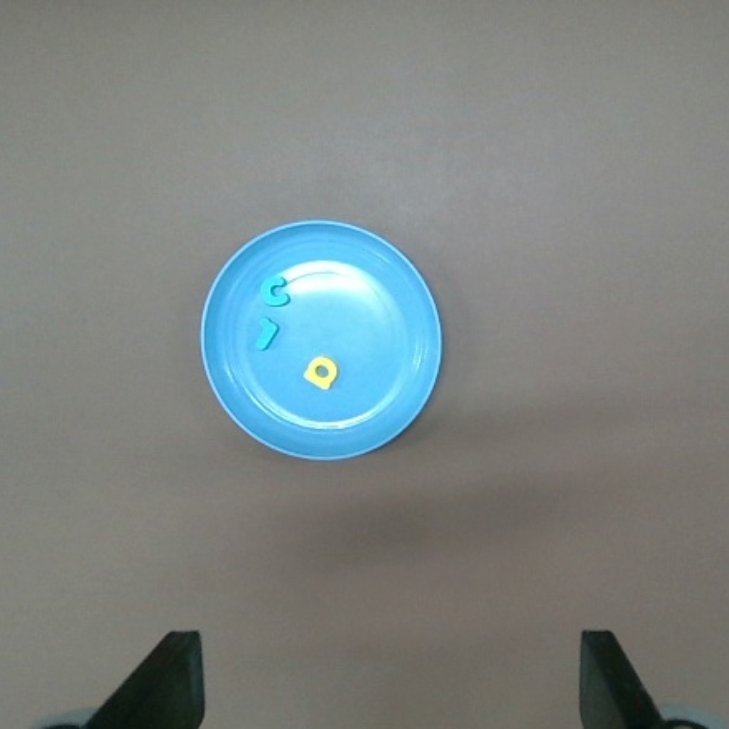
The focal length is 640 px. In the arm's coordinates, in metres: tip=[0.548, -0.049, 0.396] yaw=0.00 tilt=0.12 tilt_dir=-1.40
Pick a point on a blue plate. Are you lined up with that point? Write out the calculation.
Blue plate: pixel (320, 320)
Where the gripper would land: (412, 383)
Gap right in the image ≈ -0.076 m
Gap up in the image ≈ 0.054 m
Image right, in the arm's axes = (cos(yaw), sin(yaw)) = (cos(0.00), sin(0.00)) = (1.000, 0.000)
Image up, in the arm's axes = (-sin(yaw), cos(yaw)) = (0.000, 1.000)
Move = gap right × image right + gap up × image up = -0.076 × (1.000, 0.000) + 0.054 × (0.000, 1.000) = (-0.076, 0.054) m
Goal = tip + move = (0.548, -0.049) + (-0.076, 0.054) = (0.472, 0.005) m
Length of the move = √((-0.076)² + 0.054²) = 0.093 m
Lined up (within 0.02 m)? 0.093 ≥ 0.02, so no
